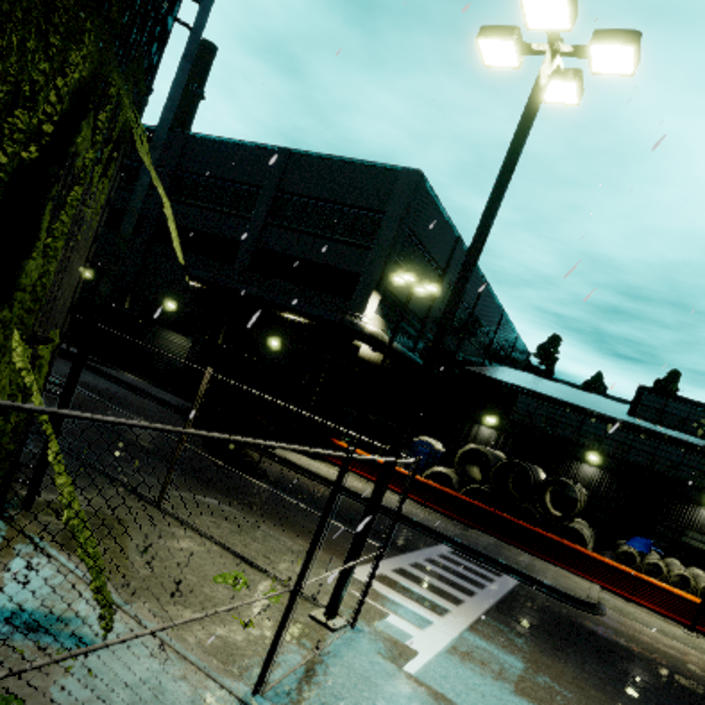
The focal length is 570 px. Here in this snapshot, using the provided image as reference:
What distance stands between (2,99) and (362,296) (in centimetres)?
2455

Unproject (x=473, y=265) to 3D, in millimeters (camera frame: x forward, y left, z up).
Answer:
(9501, -1908, 1320)

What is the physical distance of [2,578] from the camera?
20.9 ft

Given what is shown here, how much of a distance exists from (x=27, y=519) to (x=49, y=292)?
4.08 m

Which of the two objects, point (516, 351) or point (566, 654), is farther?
point (516, 351)

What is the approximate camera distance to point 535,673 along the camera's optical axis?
1085cm

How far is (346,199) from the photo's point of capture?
3112 centimetres

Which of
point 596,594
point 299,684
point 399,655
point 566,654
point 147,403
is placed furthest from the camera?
point 147,403

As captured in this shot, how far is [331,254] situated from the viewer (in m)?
30.7

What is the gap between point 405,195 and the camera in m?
29.5

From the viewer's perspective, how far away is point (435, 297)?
1427 inches

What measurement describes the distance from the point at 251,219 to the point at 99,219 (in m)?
25.7

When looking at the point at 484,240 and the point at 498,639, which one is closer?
the point at 484,240

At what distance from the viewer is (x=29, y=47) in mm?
4953

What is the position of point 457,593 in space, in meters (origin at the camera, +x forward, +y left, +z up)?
(14.47, -2.74, -6.35)

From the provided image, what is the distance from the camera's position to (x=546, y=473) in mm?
32744

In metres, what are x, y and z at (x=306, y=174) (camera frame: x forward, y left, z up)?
(32.55, 2.56, 9.44)

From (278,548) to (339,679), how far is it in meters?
4.87

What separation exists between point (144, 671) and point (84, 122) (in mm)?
5765

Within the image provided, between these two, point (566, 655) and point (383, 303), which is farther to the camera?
point (383, 303)

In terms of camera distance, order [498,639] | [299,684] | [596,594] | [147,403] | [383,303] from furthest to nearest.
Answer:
[383,303]
[147,403]
[596,594]
[498,639]
[299,684]

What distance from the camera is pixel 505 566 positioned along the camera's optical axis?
1950cm

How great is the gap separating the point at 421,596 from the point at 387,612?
227 centimetres
